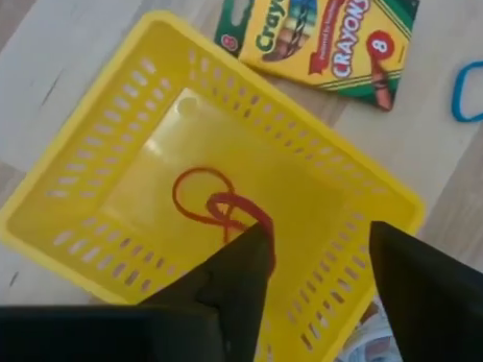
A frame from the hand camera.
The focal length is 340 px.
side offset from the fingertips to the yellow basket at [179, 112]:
left: 7.4 centimeters
